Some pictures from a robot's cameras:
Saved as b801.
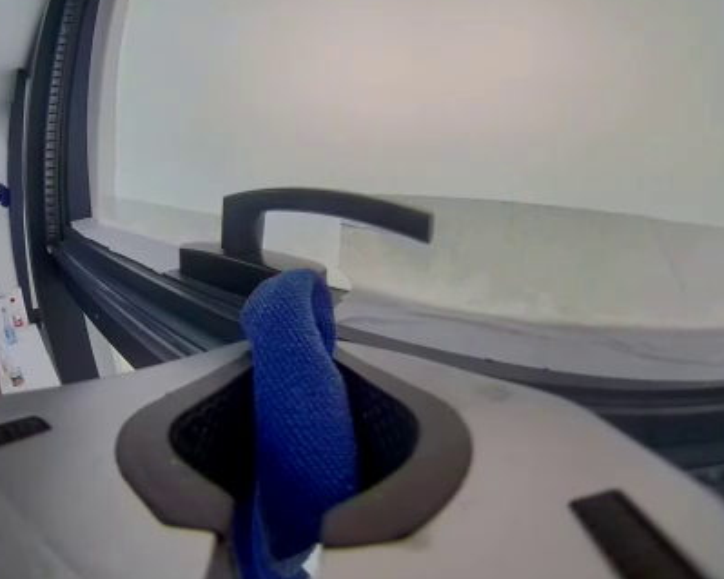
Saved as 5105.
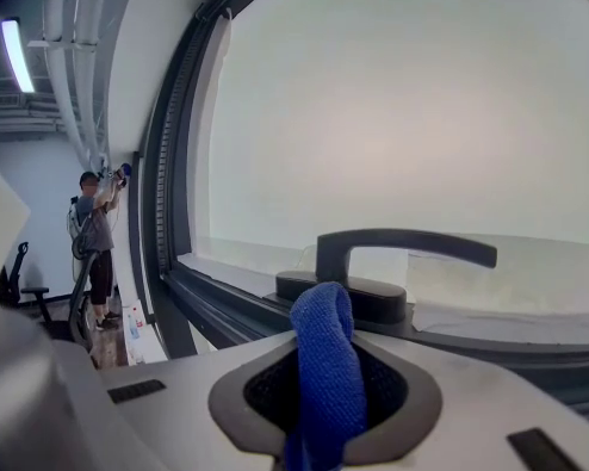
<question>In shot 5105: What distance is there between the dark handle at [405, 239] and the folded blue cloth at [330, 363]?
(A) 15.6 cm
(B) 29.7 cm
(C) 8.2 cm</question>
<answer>C</answer>
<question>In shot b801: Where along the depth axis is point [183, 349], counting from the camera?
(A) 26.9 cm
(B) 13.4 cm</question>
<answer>B</answer>
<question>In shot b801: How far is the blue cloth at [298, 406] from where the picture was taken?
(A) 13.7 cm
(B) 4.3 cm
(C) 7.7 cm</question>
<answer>C</answer>
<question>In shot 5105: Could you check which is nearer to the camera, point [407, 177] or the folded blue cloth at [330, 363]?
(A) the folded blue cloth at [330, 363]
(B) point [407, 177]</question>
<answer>A</answer>
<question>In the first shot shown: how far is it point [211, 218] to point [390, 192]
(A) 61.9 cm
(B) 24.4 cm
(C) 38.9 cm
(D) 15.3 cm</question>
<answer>D</answer>
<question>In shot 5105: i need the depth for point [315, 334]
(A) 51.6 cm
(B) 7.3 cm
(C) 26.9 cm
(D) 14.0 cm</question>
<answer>B</answer>
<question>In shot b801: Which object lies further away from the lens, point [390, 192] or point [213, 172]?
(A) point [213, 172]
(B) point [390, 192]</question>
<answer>A</answer>
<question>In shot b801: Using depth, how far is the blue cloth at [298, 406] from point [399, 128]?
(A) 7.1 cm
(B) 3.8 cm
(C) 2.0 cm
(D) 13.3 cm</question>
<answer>D</answer>
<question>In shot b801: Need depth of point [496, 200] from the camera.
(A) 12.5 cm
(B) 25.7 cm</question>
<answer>A</answer>
